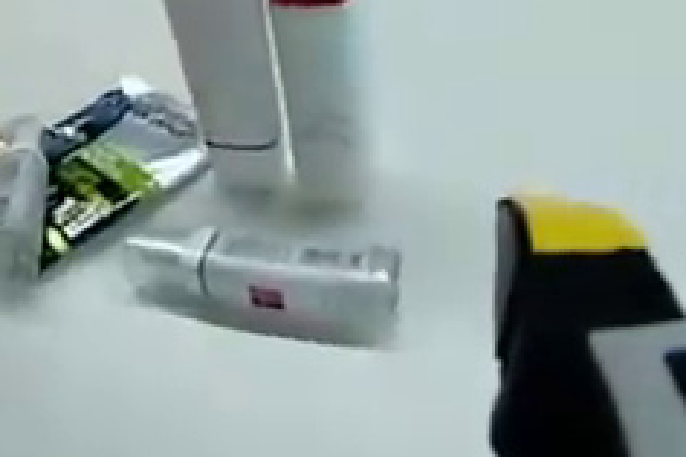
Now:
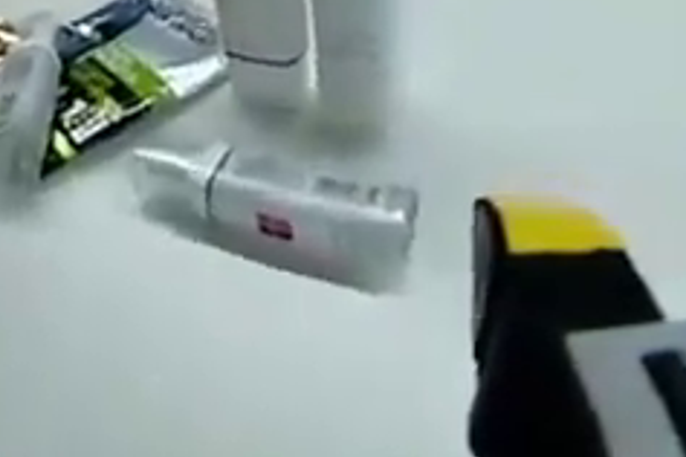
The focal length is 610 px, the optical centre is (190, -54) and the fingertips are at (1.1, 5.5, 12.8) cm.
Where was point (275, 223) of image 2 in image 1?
[266, 294]
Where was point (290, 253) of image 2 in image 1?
[283, 321]
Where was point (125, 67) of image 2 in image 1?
[111, 164]
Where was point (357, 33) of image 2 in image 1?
[327, 115]
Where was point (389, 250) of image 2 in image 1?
[377, 308]
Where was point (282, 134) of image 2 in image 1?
[264, 215]
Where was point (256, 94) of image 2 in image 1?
[237, 179]
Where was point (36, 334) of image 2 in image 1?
[44, 417]
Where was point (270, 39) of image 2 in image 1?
[246, 125]
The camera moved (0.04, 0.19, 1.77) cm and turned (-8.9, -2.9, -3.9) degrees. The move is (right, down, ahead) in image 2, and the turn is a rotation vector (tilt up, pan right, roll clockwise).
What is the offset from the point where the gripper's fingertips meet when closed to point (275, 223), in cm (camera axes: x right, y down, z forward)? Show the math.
Same point in image 1: (266, 294)
Lens distortion: too large to triangulate
Depth by eye: about 22.2 cm
Right of the camera: about 3.4 cm
Down from the camera: about 11.0 cm
Offset = (right, down, depth) - fingertips = (3.4, 11.0, 22.2) - (1.1, 5.5, 12.8) = (2.3, 5.5, 9.4) cm
Would closing now pinch that exact spot? no
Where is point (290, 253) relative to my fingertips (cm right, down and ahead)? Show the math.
Same point in image 1: (283, 321)
Lens distortion: too large to triangulate
Depth by eye: about 22.5 cm
Right of the camera: about 4.1 cm
Down from the camera: about 12.6 cm
Offset = (right, down, depth) - fingertips = (4.1, 12.6, 22.5) - (1.1, 5.5, 12.8) = (3.0, 7.1, 9.7) cm
Would closing now pinch that exact spot? no
